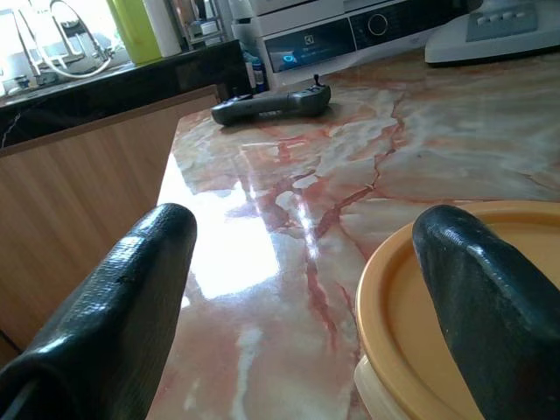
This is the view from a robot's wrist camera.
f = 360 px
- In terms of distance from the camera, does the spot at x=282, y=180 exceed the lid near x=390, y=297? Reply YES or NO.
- YES.
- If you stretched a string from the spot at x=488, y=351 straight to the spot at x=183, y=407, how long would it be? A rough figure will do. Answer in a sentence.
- From the spot at x=488, y=351 to the spot at x=183, y=407 it is 17 cm.
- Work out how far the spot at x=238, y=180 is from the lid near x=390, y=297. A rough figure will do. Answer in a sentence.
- Between the spot at x=238, y=180 and the lid near x=390, y=297, the distance is 29 cm.
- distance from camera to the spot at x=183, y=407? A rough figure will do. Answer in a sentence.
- The spot at x=183, y=407 appears at a camera distance of 18 cm.
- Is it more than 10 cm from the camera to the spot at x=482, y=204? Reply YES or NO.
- YES.
